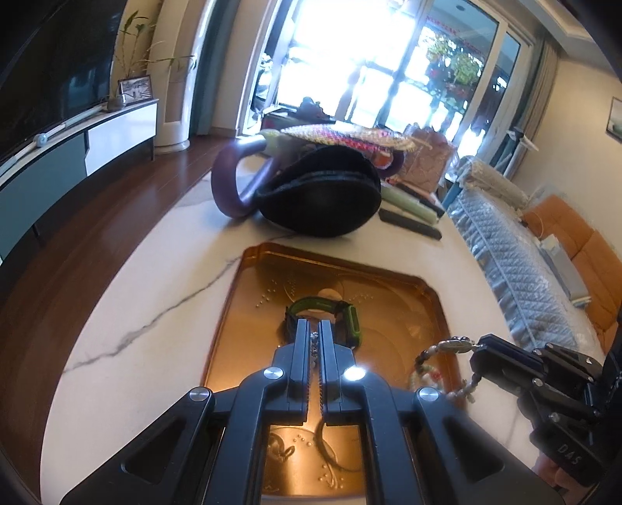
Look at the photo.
Operator: Of the two, the spot at pixel (484, 214) and the spot at pixel (345, 236), which is closest to the camera?
(a) the spot at pixel (484, 214)
(b) the spot at pixel (345, 236)
Robot: b
Operator: Can you estimate how far the spot at pixel (151, 148) is from the spot at pixel (309, 195)?
(a) 1.449 metres
(b) 0.687 metres
Robot: a
Operator: Does the spot at pixel (151, 148) appear closer to the camera than the spot at pixel (362, 288) in this picture?
(a) Yes
(b) No
Robot: b
Operator: Let me check the distance from the spot at pixel (261, 274) to the spot at pixel (345, 236).
(a) 0.153 metres
(b) 0.268 metres
Robot: a
Operator: the depth at the spot at pixel (309, 195)?
(a) 0.088 metres
(b) 0.244 metres
(c) 0.146 metres
Robot: b
